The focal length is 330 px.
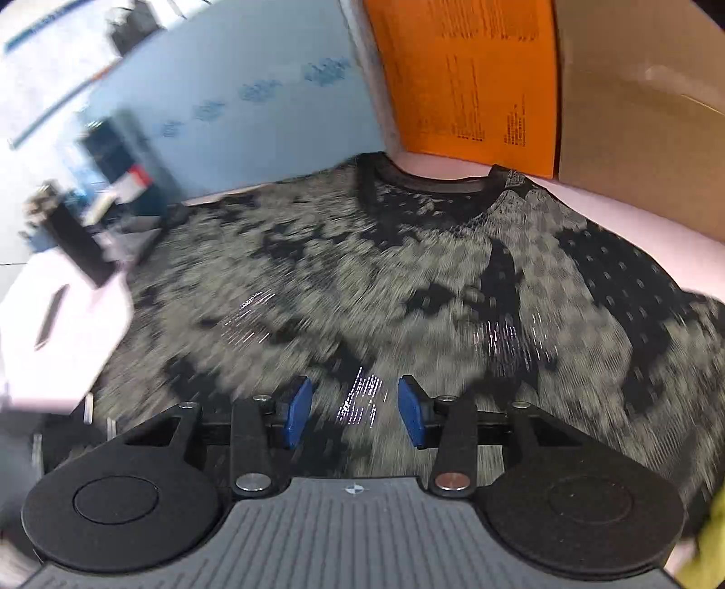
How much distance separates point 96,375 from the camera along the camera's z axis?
319 millimetres

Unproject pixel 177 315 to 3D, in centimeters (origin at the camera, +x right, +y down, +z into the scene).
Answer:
(-19.7, 1.3, 33.3)

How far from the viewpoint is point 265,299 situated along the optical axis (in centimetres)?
30.6

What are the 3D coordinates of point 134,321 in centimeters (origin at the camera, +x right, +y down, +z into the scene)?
(-27.8, 2.2, 35.5)

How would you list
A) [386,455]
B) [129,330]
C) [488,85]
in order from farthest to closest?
[129,330] → [488,85] → [386,455]

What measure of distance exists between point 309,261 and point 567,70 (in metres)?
0.312

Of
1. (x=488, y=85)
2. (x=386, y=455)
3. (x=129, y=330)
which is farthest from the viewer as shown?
(x=129, y=330)

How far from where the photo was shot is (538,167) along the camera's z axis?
11.88 inches

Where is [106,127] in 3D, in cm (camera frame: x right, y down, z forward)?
(-35.2, -24.7, 32.6)

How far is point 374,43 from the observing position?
271mm

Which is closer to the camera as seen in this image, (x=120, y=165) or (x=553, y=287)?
(x=553, y=287)

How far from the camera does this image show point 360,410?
0.219m

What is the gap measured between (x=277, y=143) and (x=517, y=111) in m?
0.273

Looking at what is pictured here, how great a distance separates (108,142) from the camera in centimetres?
33.8

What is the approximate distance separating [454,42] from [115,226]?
51.7cm

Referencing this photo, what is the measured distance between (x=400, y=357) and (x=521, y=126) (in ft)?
0.842

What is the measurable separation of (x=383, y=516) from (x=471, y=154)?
0.373m

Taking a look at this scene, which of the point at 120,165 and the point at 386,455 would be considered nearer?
the point at 386,455

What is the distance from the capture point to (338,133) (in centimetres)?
34.1

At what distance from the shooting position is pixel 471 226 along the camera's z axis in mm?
290

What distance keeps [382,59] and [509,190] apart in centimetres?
19.4

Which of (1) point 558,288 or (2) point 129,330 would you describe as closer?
(1) point 558,288

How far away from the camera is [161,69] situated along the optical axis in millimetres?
292
